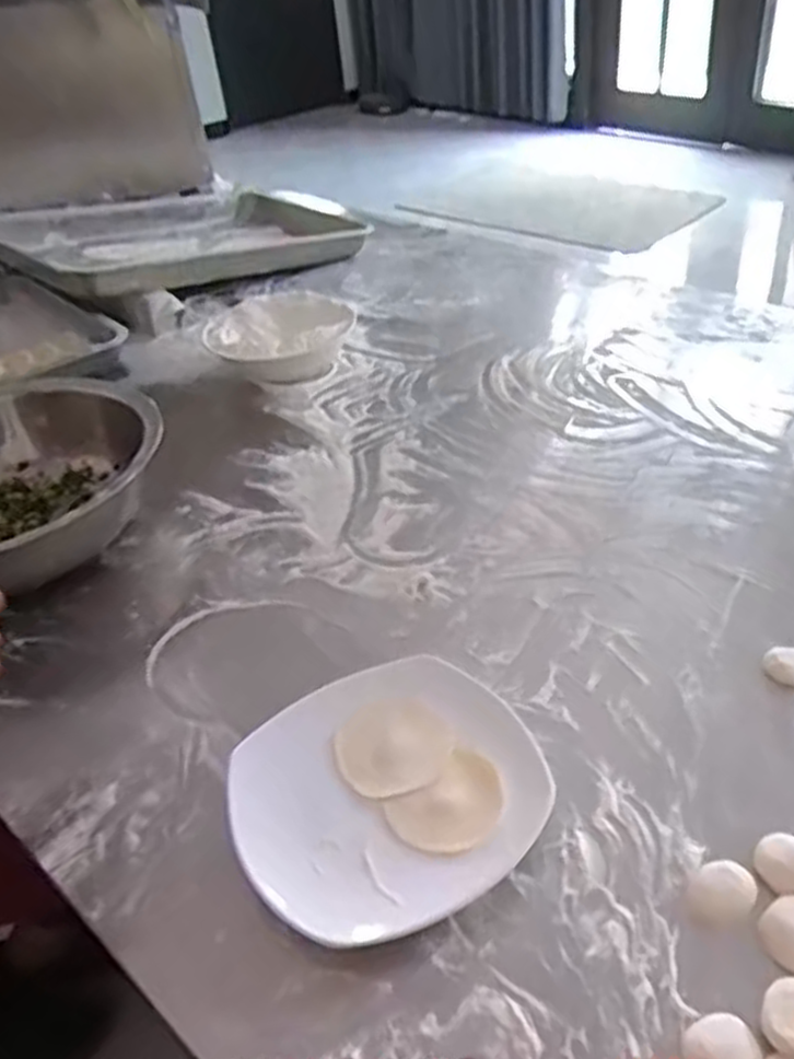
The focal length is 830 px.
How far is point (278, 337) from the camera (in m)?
0.967
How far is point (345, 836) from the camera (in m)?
0.491
